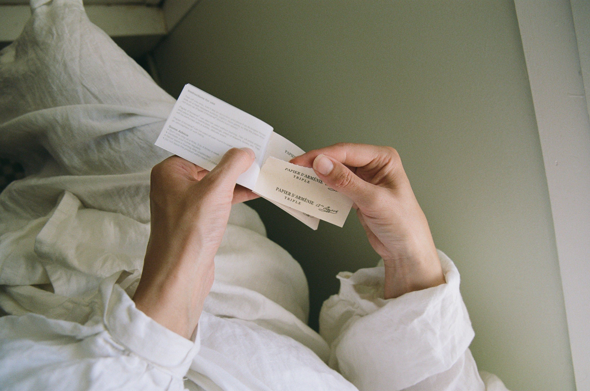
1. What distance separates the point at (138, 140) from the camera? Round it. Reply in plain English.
Looks like 42 centimetres.
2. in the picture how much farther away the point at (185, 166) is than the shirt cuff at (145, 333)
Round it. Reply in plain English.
9 centimetres more distance.
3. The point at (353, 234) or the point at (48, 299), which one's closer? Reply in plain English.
Should be the point at (48, 299).
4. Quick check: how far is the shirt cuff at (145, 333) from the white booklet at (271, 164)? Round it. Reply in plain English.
About 18 centimetres apart.
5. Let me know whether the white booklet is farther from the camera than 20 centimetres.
Yep
